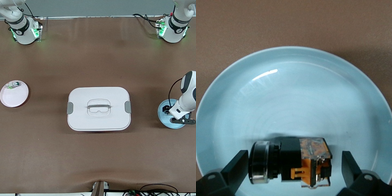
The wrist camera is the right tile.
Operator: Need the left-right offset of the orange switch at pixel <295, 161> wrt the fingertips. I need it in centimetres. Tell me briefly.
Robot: From here, 0.3 cm to the right.
